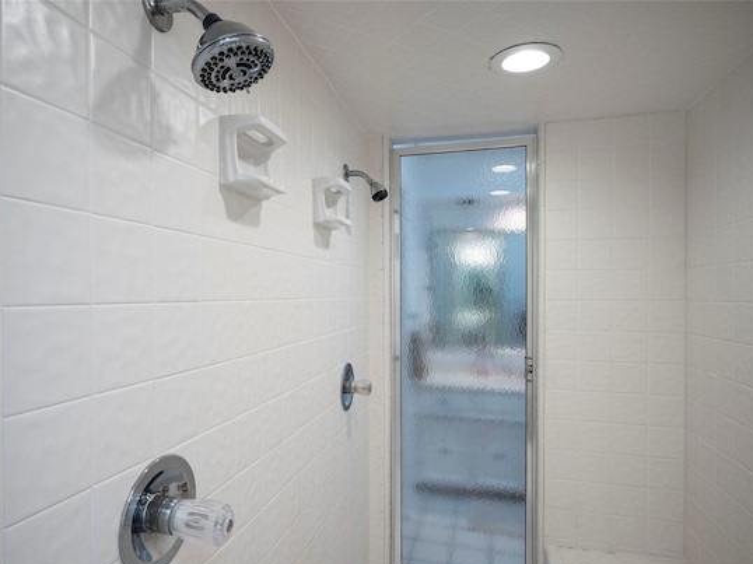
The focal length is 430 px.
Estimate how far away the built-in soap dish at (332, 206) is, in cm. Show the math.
Opposite edges: (332, 177), (332, 230)
True span ~ 16.6 cm
Span in the image = 230 - 177 = 53 px
Distance from the camera = focal length * true span / span in the image = 430 * 16.6 / 53 = 134.7 cm
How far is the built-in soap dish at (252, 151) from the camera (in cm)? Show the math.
Opposite edges: (254, 114), (254, 198)
True span ~ 16.9 cm
Span in the image = 198 - 114 = 84 px
Distance from the camera = focal length * true span / span in the image = 430 * 16.9 / 84 = 86.5 cm
